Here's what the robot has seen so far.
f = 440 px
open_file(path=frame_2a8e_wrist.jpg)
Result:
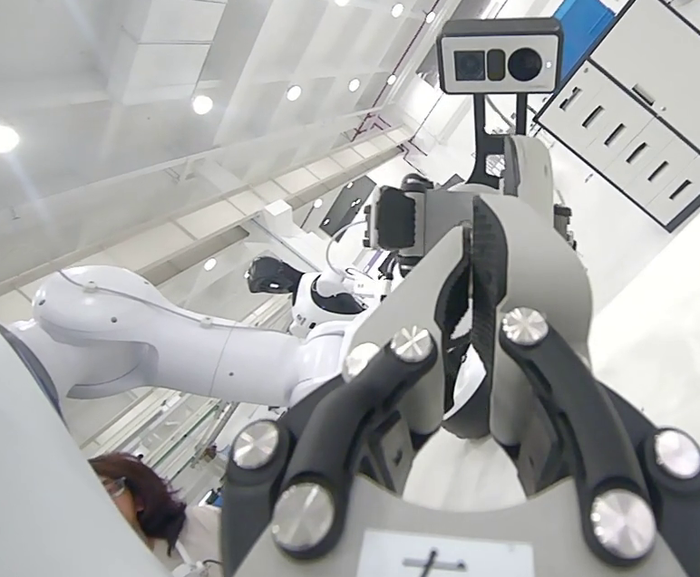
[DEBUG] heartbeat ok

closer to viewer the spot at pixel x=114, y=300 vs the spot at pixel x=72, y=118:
The spot at pixel x=114, y=300.
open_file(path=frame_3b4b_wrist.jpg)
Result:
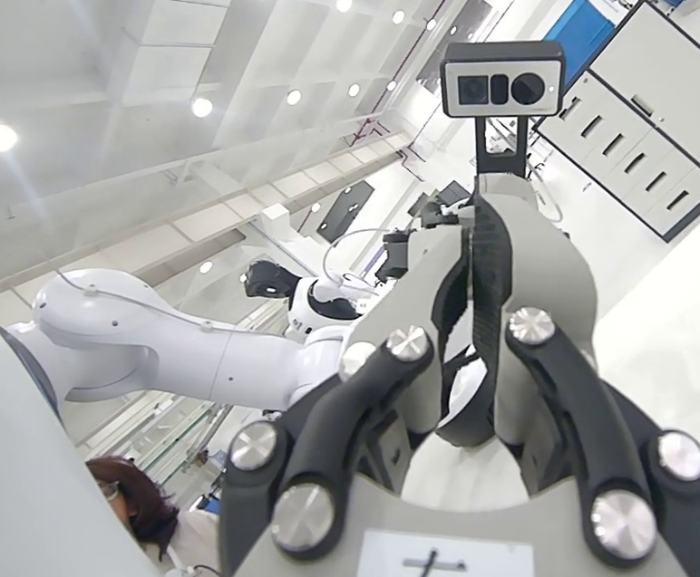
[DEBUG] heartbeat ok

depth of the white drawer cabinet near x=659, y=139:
1.63 m.
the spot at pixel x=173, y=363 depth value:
0.57 m.
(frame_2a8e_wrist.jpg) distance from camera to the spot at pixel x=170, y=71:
3.50 m.
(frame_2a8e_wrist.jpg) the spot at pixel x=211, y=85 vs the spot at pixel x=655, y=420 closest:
The spot at pixel x=655, y=420.
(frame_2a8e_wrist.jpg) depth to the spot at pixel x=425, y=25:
5.48 m.
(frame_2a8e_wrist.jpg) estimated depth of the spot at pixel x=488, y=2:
5.13 m.
